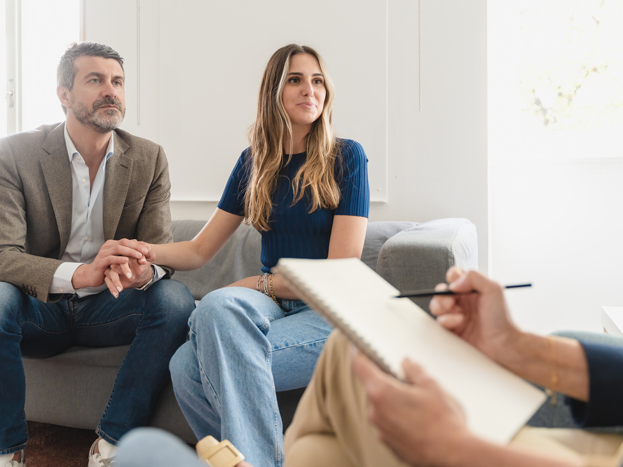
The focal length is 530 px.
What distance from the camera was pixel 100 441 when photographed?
4.82 feet

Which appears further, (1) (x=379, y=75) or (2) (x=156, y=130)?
(2) (x=156, y=130)

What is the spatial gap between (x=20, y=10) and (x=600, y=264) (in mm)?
3608

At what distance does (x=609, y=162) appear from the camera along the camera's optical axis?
212cm

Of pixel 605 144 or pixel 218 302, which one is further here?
pixel 605 144

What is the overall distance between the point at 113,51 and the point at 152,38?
3.21ft

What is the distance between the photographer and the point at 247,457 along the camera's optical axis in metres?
1.14

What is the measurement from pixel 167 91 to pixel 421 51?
131cm

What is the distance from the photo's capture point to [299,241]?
5.30 feet

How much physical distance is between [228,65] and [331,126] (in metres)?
1.10

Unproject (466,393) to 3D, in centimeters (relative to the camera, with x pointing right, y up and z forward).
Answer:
(16, -16, 55)

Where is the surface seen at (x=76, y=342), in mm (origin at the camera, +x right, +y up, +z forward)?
(-736, -343, 1657)

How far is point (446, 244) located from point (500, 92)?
127 cm

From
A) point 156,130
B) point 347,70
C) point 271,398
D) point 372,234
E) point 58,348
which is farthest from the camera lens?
point 156,130

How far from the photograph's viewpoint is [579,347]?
2.32 feet

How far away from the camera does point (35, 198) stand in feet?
5.35

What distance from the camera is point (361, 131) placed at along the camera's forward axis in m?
2.35

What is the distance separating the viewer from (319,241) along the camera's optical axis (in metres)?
1.61

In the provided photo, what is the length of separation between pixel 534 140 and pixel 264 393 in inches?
67.0

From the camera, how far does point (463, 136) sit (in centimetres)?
221

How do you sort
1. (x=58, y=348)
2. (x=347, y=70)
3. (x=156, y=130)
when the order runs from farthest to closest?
1. (x=156, y=130)
2. (x=347, y=70)
3. (x=58, y=348)

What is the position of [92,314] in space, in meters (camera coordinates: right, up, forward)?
(-0.66, -0.25, 1.60)

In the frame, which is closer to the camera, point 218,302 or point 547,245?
point 218,302
